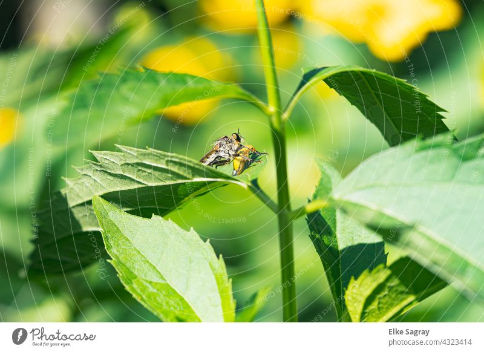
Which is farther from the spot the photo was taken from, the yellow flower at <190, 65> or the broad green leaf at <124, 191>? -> The yellow flower
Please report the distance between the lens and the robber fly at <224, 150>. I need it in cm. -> 24.0cm
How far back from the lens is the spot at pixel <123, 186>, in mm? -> 216mm
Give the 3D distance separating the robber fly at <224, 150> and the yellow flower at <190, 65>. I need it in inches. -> 7.1in
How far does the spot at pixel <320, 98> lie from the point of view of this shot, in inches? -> 15.9in
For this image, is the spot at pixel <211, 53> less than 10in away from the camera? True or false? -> False
